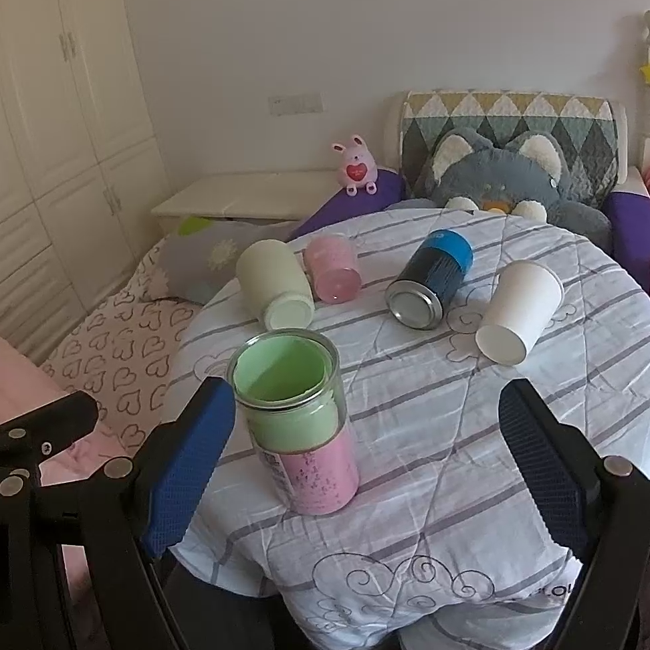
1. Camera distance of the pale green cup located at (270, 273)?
0.452 m
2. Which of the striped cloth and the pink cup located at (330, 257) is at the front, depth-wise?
the striped cloth
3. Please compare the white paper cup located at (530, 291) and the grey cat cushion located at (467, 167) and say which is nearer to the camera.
the white paper cup
